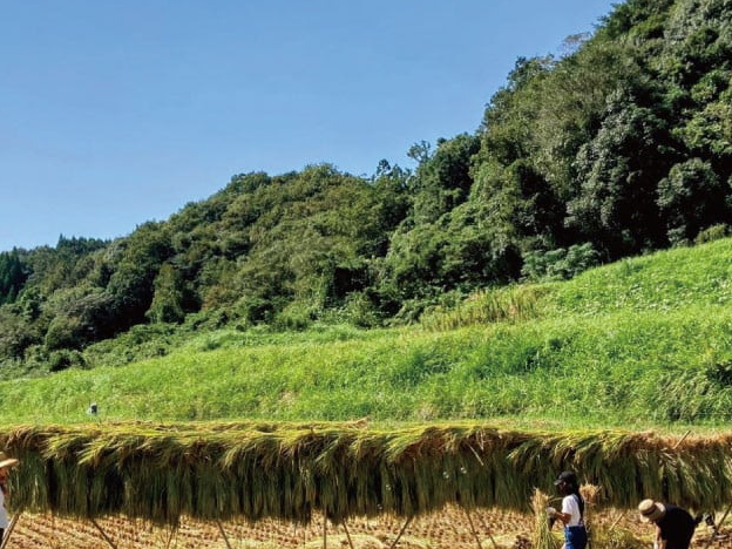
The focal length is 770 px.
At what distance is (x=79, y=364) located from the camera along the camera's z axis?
158 ft

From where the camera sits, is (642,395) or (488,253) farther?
(488,253)

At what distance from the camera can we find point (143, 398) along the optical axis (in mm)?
28651

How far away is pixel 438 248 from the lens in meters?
39.4

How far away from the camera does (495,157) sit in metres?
42.3

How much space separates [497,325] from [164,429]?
15.2 meters

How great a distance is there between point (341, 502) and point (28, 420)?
23253mm

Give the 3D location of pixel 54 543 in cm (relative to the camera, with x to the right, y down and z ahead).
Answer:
(-439, 379, 1042)

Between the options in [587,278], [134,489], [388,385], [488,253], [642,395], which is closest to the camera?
[134,489]

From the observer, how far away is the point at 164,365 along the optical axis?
31701 millimetres

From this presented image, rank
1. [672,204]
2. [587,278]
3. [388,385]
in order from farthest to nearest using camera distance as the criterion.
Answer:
[672,204] > [587,278] > [388,385]

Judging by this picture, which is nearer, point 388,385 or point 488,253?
point 388,385

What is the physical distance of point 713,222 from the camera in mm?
32426

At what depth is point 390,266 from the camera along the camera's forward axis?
1672 inches

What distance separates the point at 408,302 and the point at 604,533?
27543 mm

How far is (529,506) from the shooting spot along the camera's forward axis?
960cm

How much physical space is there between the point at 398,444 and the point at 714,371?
30.3 feet

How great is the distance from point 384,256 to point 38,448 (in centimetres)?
4115

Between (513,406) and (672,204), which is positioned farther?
(672,204)

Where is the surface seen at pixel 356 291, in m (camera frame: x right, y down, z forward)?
(-0.59, 0.97, 42.87)

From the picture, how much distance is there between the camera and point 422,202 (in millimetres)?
52632

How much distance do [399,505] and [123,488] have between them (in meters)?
3.45

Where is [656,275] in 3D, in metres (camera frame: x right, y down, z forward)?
(8.97, 0.04, 24.24)
